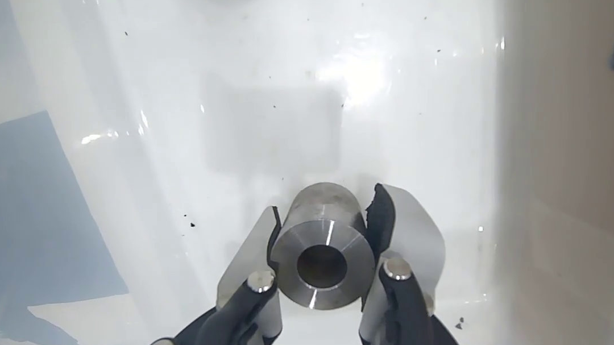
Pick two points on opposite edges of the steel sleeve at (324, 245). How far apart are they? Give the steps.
Real size ≈ 3.3 cm
Edge pixels: (274, 259), (364, 235)
Size in pixels = √((364 - 274)² + (259 - 235)²) = 93 px
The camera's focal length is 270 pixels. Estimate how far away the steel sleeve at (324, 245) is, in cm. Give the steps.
Distance = focal length · real size / size in pixels = 270 · 3.3 / 93 = 9.6 cm
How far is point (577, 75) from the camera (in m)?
0.081
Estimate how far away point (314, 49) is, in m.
0.115
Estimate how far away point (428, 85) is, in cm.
11.8
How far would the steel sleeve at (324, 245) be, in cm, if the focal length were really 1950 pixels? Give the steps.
Distance = focal length · real size / size in pixels = 1950 · 3.3 / 93 = 69.2 cm
